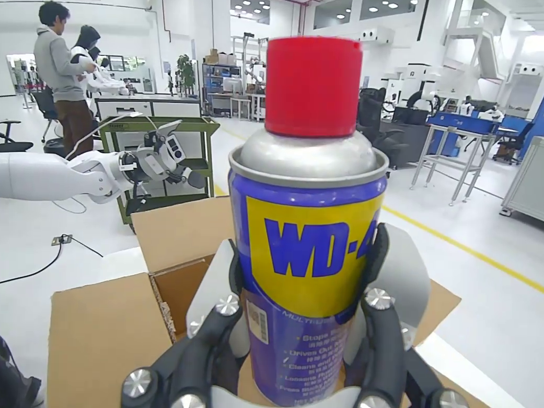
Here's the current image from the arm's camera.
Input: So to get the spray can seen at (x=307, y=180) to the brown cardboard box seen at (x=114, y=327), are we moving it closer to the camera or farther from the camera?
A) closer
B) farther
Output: B
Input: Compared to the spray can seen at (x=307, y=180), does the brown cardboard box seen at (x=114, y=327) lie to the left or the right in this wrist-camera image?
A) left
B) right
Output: A
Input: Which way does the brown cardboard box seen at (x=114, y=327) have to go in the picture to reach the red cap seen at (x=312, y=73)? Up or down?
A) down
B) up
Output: B
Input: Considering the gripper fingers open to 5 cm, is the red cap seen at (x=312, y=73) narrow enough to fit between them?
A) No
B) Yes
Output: B
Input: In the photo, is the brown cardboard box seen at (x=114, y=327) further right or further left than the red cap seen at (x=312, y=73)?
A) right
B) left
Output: B
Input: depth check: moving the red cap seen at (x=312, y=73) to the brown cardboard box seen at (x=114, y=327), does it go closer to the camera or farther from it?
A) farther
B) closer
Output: A
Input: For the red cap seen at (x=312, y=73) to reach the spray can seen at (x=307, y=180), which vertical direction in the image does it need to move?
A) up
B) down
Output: B
